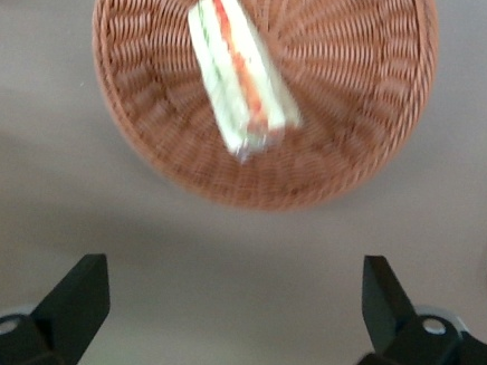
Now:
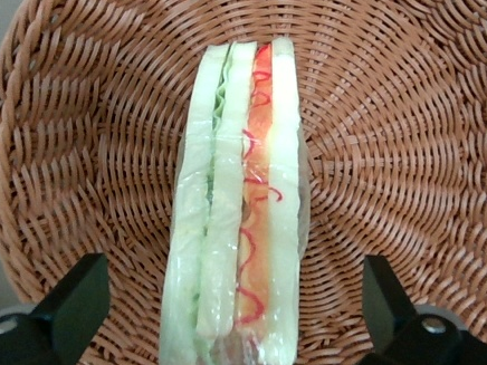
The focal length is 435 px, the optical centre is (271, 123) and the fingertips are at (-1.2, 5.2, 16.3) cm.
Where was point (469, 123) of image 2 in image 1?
[376, 0]
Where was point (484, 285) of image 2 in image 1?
[397, 97]
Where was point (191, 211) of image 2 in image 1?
[214, 86]
